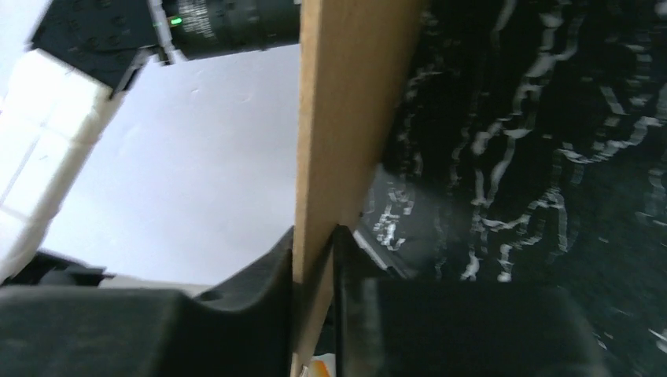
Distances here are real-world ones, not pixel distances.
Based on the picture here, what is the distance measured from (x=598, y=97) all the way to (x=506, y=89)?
0.064 metres

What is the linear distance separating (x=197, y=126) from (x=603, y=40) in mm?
538

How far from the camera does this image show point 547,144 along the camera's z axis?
0.219 meters

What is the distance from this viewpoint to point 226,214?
66.1 centimetres

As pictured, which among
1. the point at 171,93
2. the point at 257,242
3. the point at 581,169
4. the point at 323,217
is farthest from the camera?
the point at 257,242

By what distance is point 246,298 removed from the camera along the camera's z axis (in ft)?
0.225

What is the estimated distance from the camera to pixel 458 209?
0.307 metres

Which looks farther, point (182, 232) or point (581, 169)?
point (182, 232)

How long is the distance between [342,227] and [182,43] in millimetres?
219

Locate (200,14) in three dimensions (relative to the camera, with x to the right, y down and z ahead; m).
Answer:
(-0.100, -0.134, 0.255)

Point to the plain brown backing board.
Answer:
[346, 118]

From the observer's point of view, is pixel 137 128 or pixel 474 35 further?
pixel 137 128

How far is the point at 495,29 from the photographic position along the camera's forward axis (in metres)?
0.242

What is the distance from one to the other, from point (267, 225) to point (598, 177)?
0.595m

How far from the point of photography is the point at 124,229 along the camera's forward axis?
604 mm

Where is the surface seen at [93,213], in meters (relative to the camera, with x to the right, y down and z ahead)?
(-0.408, 0.036, 0.573)

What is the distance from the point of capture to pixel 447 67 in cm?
29.4

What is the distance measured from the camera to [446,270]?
33.7 centimetres
